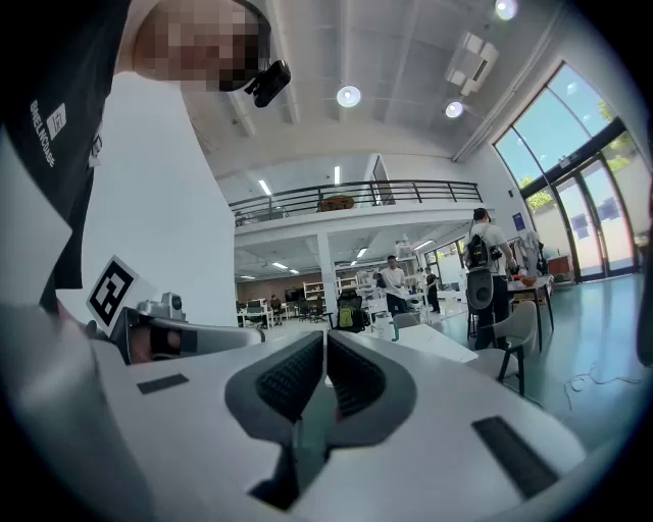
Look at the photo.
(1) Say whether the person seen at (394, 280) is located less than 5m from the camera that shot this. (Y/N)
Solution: Y
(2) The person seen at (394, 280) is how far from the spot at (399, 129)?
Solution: Estimated: 4.56m.
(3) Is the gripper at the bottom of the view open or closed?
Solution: It looks closed or very nearly so, with its two finger tips almost touching.
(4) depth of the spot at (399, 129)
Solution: It's roughly 3.71m from the lens.
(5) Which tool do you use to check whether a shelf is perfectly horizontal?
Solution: A spirit level
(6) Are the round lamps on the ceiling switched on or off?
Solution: The round ceiling lamps are switched on.
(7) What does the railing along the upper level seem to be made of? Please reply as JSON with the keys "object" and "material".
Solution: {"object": "railing", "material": "metal"}
